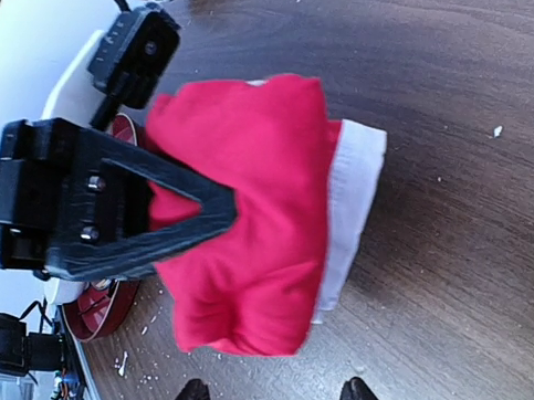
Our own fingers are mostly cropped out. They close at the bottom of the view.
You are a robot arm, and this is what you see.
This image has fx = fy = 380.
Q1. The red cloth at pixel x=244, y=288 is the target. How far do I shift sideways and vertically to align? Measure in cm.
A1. Left: 1.0 centimeters, up: 0.4 centimeters.

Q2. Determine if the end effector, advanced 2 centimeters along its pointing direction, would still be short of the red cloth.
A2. Yes.

